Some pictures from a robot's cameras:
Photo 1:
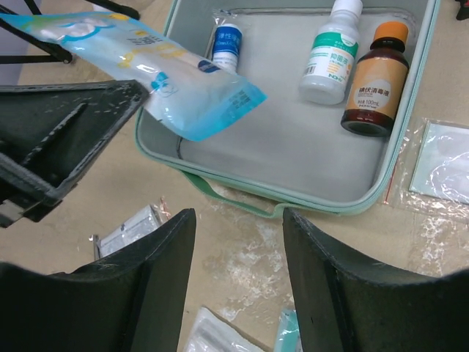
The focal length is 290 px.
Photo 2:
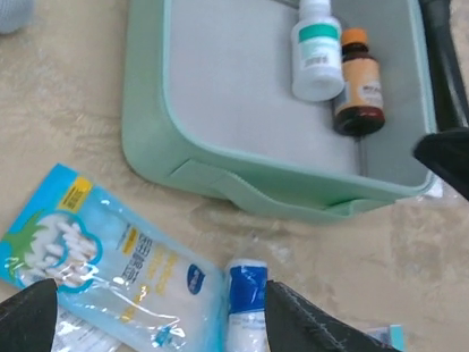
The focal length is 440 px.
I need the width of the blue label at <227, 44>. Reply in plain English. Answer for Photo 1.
The real-world width of the blue label at <227, 44> is close to 3.0 cm.
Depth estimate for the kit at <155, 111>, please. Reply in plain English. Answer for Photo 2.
The kit at <155, 111> has a depth from the camera of 27.8 cm.
